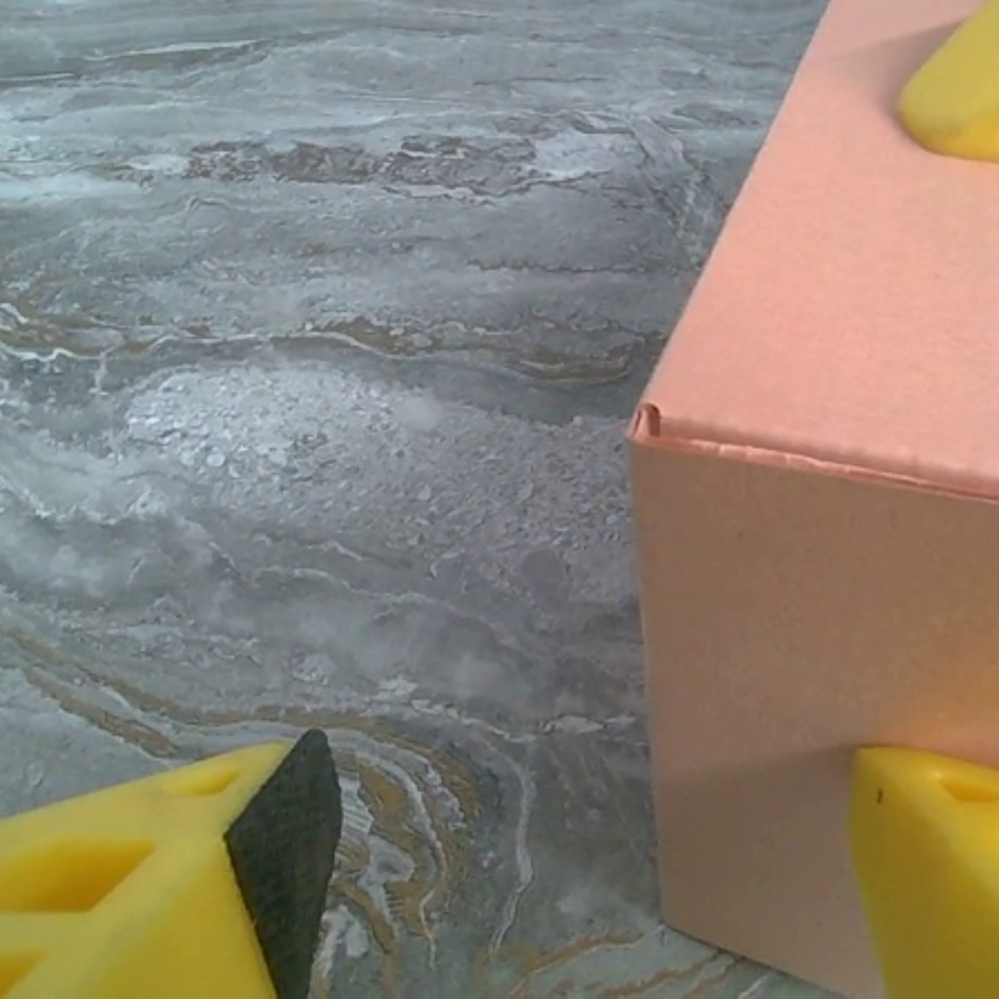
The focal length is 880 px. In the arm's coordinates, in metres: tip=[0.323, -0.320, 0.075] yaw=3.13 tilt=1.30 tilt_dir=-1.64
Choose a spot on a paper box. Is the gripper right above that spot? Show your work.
Paper box: pixel (933, 529)
Where the gripper would land: (514, 976)
Offset right in the picture ≈ 0.022 m
Offset up in the picture ≈ 0.005 m
Picture right, in the arm's axes = (cos(yaw), sin(yaw)) = (cos(3.13), sin(3.13)) = (-1.000, 0.012)
Picture up, in the arm's axes = (-sin(yaw), cos(yaw)) = (-0.012, -1.000)
Move = offset right × picture right + offset up × picture up = 0.022 × (-1.000, 0.012) + 0.005 × (-0.012, -1.000) = (-0.022, -0.005) m
Goal = tip + move = (0.323, -0.320) + (-0.022, -0.005) = (0.301, -0.325) m
Length of the move = √((-0.022)² + (-0.005)²) = 0.023 m
Lined up (within 0.02 m)? 0.023 ≥ 0.02, so no
